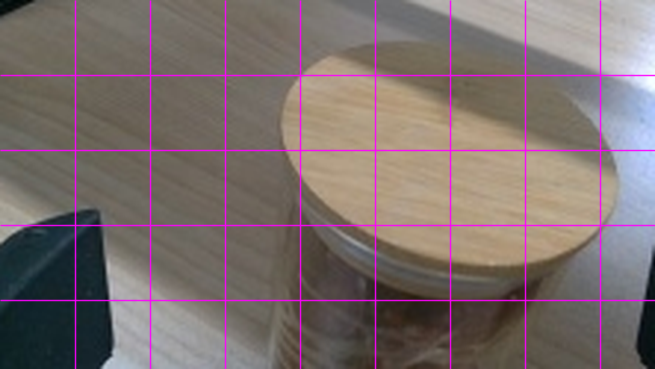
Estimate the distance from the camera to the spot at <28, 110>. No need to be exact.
25 cm
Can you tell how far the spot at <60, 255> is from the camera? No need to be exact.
7 cm
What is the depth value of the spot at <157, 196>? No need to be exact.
23 cm
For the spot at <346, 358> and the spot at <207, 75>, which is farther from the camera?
The spot at <207, 75>
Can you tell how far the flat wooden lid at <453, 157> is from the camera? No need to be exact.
13 cm
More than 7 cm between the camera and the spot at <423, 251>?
Yes
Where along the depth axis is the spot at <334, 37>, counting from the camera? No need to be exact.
32 cm
